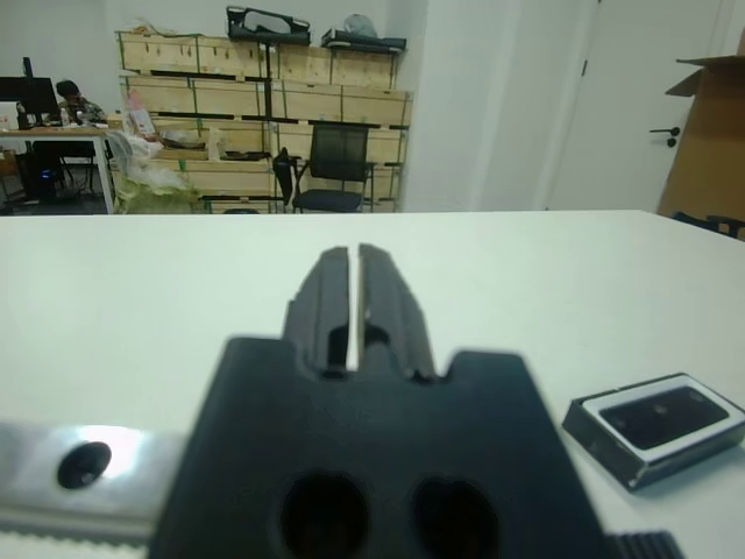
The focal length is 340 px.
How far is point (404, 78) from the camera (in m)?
2.798
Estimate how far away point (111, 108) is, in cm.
329.7
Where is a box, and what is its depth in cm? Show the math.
Pixel: (647, 430)
Opposite edges: (638, 384), (676, 471)
Apparent span = sqrt((676 - 638)**2 + (471 - 384)**2) = 95 px
Actual span ~ 5.4 cm
Depth = focal length * actual span / apparent span = 340 * 5.4 / 95 = 19.3 cm
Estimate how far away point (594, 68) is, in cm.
259.5
